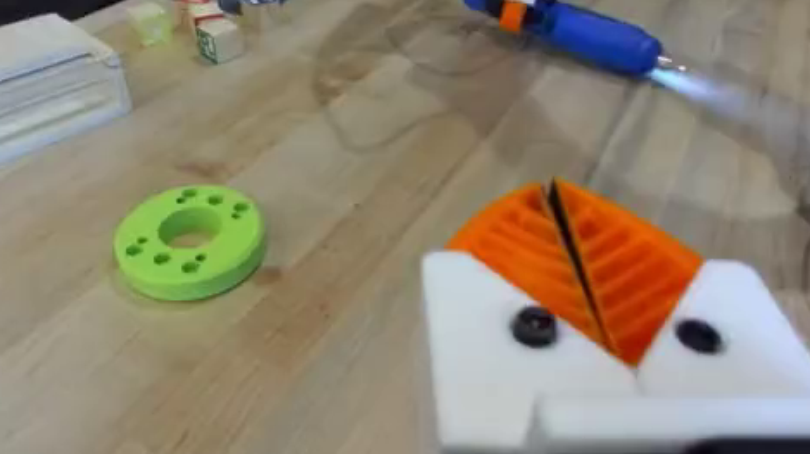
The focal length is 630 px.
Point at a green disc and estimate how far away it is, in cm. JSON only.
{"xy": [189, 237], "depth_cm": 40.3}
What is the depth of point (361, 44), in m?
0.645
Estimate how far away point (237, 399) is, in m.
0.319
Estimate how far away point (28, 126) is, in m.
0.483
